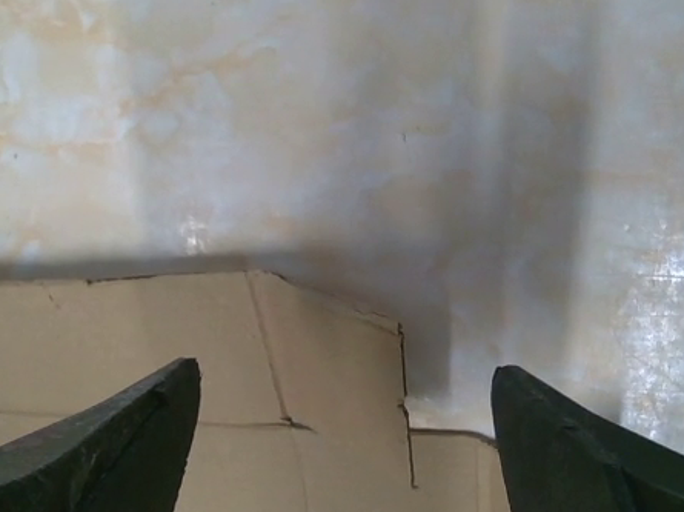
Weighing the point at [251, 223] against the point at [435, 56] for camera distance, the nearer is the point at [435, 56].
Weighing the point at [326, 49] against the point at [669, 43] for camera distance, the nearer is the point at [669, 43].
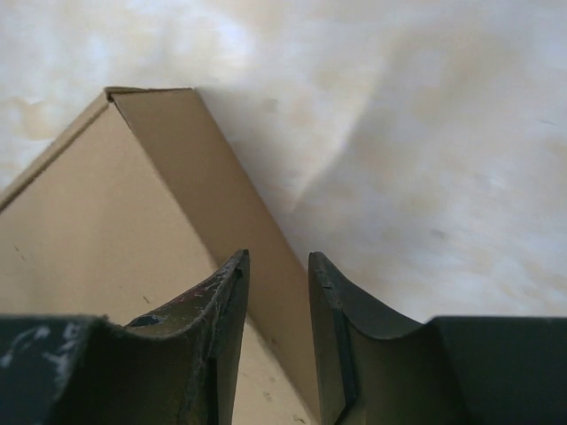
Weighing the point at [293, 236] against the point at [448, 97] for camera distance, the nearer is the point at [448, 97].
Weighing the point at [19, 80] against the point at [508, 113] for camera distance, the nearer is the point at [508, 113].
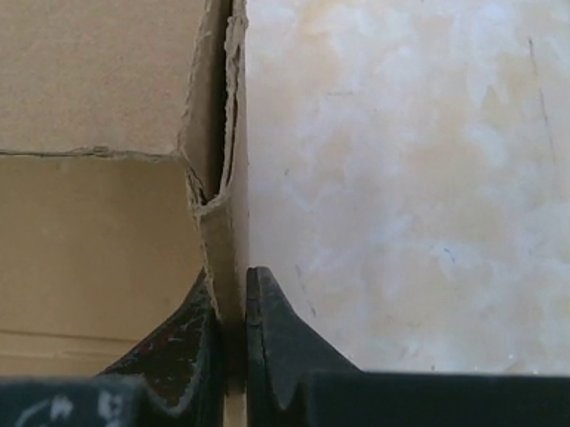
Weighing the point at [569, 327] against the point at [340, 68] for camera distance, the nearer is the point at [569, 327].
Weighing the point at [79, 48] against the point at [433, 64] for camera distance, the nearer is the point at [79, 48].
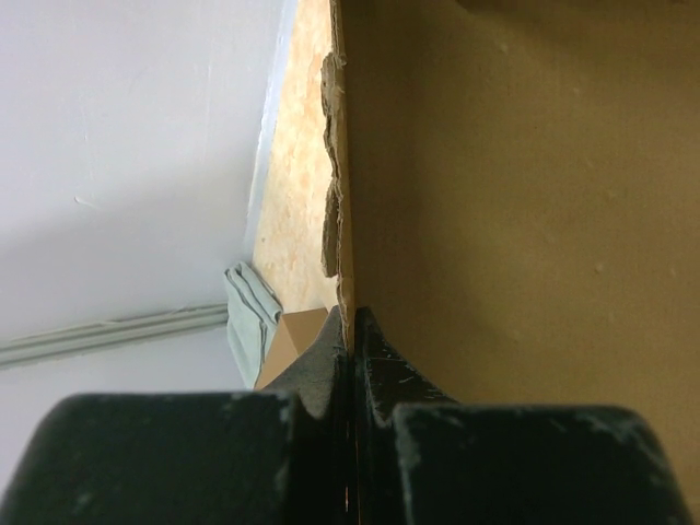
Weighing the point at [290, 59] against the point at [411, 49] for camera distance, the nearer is the point at [411, 49].
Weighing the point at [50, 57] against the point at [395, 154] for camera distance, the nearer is the point at [395, 154].
